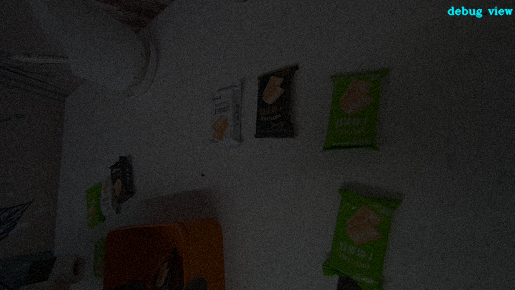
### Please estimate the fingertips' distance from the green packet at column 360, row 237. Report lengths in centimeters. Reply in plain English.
Distance from the fingertips to the green packet at column 360, row 237: 11.6 centimetres.

